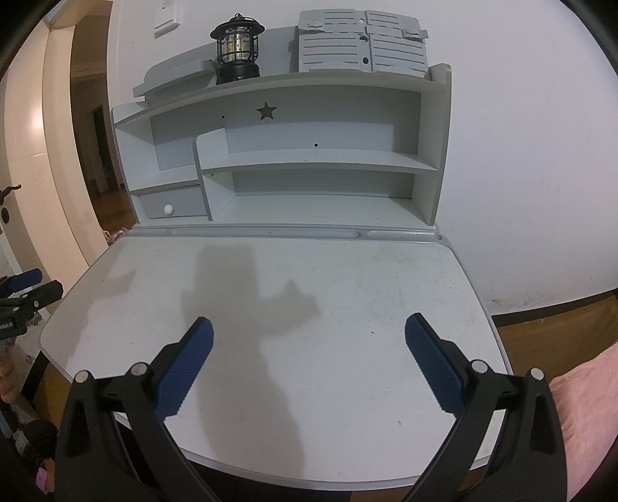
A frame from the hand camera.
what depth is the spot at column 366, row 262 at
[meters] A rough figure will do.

0.36

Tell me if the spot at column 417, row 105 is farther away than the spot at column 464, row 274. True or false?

true

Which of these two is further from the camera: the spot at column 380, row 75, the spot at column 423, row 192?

spot at column 423, row 192

